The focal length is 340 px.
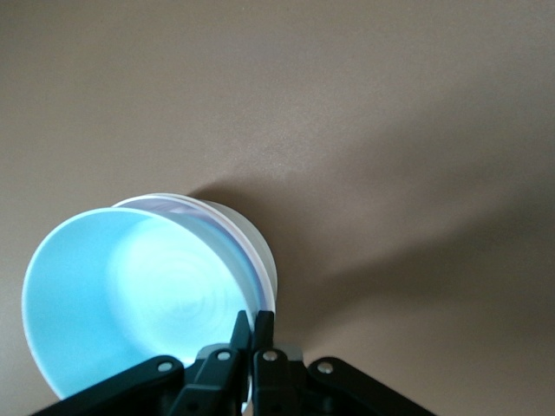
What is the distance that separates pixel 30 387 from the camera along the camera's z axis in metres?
0.287

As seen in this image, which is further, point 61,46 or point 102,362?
point 61,46

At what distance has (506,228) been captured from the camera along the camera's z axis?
0.175 metres

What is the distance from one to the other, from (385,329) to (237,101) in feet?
0.540

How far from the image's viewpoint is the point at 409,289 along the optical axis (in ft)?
0.632

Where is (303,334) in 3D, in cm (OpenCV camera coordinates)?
(1.5, 8.0, 21.4)

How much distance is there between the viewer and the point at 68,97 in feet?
0.777

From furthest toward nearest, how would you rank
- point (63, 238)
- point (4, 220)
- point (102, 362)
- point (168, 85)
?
point (4, 220) → point (168, 85) → point (102, 362) → point (63, 238)

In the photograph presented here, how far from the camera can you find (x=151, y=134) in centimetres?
22.4

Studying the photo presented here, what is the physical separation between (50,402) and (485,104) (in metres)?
0.388

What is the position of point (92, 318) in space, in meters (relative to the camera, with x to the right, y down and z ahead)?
(-0.103, 0.060, 0.183)

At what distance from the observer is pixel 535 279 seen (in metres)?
0.175

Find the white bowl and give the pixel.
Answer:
(246, 227)

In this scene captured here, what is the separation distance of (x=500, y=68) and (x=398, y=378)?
0.181 metres

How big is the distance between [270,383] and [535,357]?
16.6 centimetres

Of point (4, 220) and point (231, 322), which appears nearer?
point (231, 322)

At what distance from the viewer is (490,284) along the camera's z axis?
18.1cm

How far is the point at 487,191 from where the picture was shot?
17.5 centimetres

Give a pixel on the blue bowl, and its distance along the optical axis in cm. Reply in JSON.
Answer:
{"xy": [130, 295], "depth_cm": 19.7}
